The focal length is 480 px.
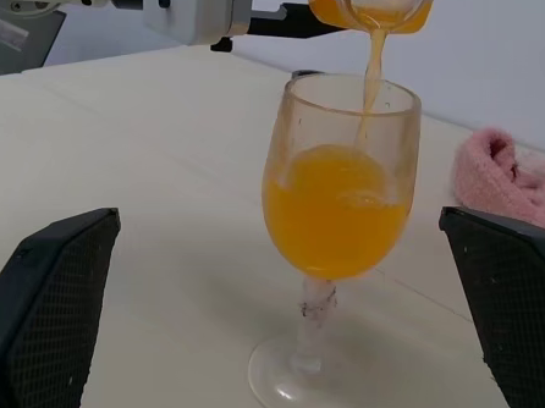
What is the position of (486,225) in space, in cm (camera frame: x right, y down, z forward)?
(3.9, 0.4, 9.1)

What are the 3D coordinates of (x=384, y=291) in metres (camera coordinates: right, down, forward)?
(0.081, 0.063, 0.358)

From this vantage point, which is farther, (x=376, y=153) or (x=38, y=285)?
(x=376, y=153)

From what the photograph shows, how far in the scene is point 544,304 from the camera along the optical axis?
7.5 cm

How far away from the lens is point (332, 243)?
0.211m

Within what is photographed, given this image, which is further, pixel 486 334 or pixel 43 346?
pixel 486 334

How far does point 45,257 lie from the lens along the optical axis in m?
0.070

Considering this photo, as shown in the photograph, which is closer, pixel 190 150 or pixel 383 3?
pixel 383 3

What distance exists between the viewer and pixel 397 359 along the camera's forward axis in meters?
0.305

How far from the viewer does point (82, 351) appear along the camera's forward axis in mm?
80

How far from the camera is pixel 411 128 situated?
0.654ft

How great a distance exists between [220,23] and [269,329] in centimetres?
19.9

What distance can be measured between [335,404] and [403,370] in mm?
53

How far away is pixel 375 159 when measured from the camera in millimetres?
193

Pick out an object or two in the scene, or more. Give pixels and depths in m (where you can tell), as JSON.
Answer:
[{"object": "drink", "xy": [336, 204], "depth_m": 0.201}, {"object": "wine glass", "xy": [336, 240]}]

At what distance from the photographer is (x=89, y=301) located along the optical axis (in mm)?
83

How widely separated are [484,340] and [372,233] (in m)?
0.119

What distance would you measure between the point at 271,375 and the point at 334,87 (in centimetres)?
17.1
